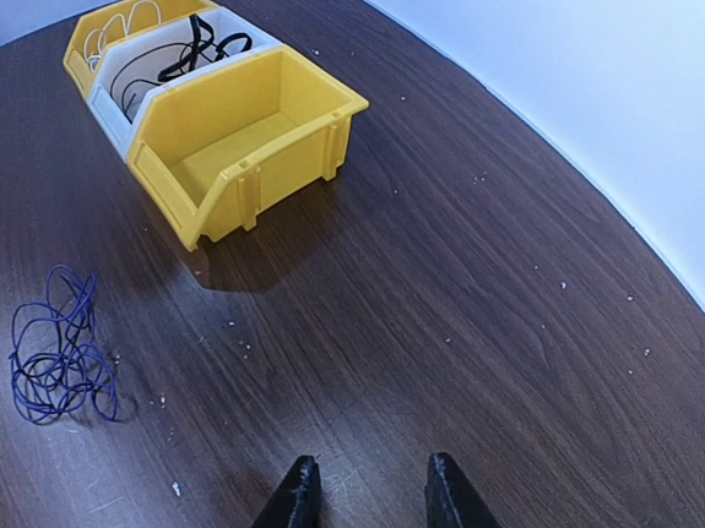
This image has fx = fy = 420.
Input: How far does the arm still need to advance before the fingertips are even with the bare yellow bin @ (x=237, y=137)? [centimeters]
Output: 33.8
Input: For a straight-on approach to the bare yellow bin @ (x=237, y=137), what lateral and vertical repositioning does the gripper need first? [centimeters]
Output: left: 13.2, up: 3.5
